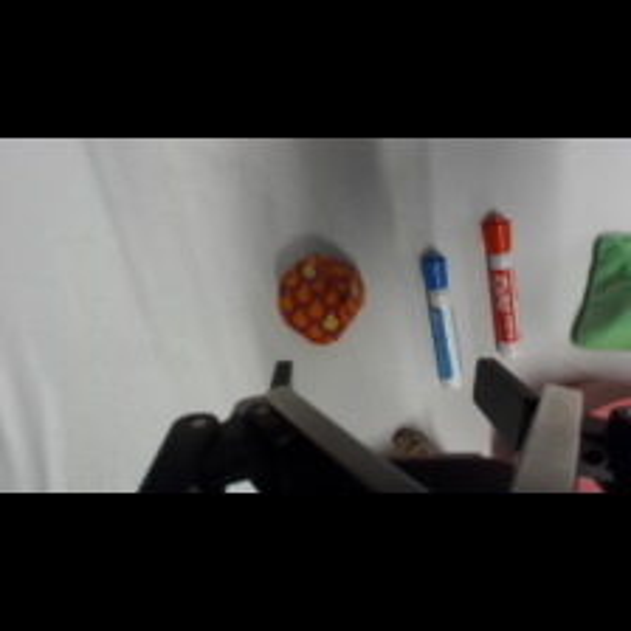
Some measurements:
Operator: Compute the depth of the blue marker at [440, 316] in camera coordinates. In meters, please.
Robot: approx. 0.288 m
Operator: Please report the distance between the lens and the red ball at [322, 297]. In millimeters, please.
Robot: approx. 246 mm
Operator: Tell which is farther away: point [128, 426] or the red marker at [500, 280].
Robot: point [128, 426]
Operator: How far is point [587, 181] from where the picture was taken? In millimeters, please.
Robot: approx. 266 mm
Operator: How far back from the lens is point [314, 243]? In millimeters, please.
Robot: approx. 284 mm
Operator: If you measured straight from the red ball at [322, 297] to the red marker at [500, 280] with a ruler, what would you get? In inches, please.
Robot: approx. 5.9 in
